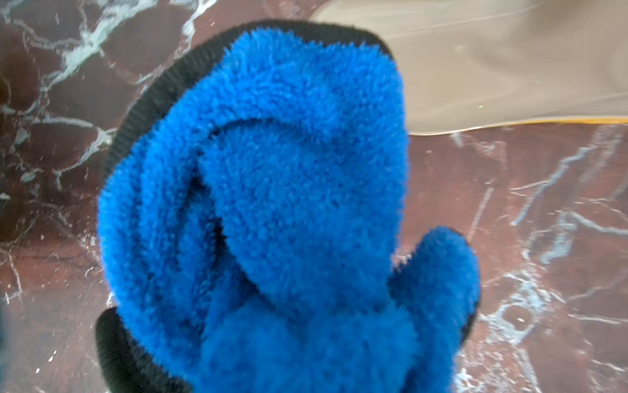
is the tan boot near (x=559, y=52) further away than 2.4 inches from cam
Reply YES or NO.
YES
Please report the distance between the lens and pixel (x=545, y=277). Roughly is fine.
10 inches
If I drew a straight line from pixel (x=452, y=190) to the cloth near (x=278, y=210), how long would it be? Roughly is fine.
8 inches
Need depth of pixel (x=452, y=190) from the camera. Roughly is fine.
9 inches
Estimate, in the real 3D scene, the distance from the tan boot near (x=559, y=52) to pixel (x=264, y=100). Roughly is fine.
6 inches
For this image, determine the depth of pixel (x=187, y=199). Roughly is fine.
3 inches
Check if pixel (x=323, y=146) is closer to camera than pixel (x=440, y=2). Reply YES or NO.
YES
